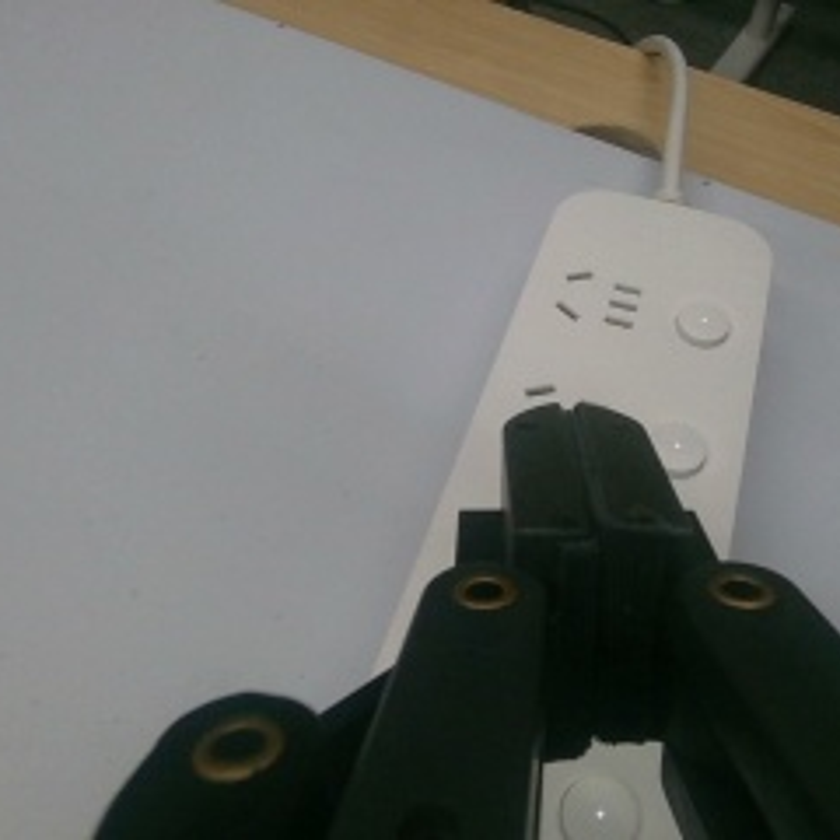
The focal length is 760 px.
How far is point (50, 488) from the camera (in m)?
0.209
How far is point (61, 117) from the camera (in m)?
0.298
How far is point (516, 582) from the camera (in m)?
0.072
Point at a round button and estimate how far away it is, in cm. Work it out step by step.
Location: (596, 806)
Edge pixels: (561, 808), (638, 808)
Apparent size = 638 - 561 = 77 px
Physical size ≈ 1.5 cm
Distance = focal length * physical size / apparent size = 760 * 1.5 / 77 = 14.8 cm
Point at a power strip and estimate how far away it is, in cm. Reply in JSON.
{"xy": [631, 341], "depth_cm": 20.4}
